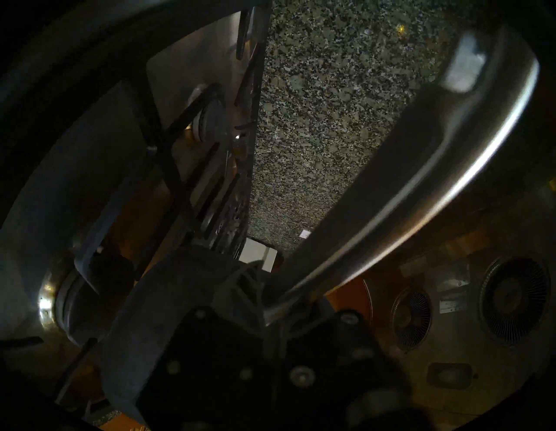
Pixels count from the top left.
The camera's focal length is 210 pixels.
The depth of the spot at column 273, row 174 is twenty-four inches.
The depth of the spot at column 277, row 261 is forty-four inches.
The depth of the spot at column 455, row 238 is twenty inches.
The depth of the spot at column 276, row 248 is forty-four inches.
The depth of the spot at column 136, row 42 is three inches.
